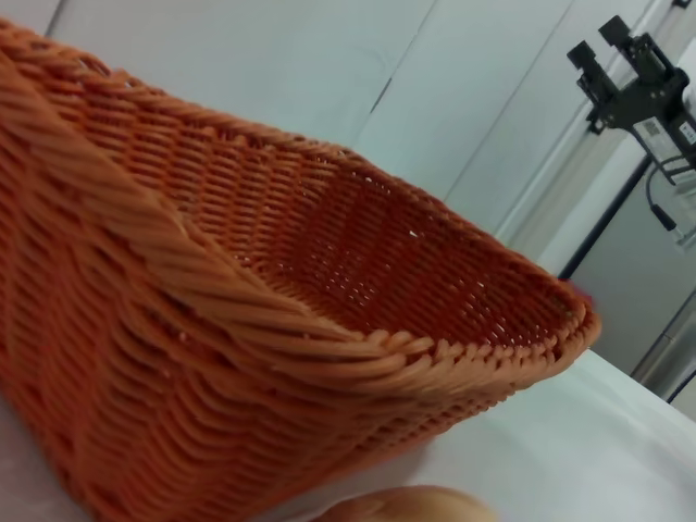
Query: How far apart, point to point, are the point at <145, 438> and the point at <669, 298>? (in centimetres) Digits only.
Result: 237.3
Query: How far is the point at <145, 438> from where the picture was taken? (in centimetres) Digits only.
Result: 19.2
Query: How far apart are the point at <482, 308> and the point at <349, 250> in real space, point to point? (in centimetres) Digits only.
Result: 10.7
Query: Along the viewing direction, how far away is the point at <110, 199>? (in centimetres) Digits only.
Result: 16.7
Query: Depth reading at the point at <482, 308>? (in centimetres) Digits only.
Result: 42.8
